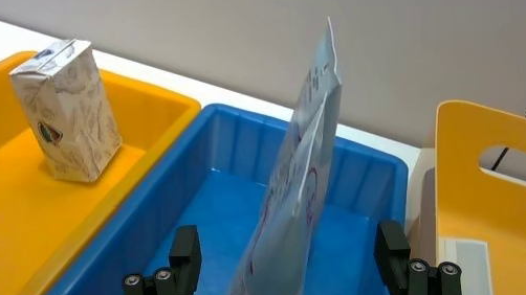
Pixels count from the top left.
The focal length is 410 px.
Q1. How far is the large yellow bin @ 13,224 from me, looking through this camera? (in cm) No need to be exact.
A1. 31

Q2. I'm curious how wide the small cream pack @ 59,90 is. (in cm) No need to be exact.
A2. 7

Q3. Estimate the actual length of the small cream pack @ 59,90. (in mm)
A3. 107

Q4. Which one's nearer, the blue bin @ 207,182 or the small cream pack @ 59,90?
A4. small cream pack

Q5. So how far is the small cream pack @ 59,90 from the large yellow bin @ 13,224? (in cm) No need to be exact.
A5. 11

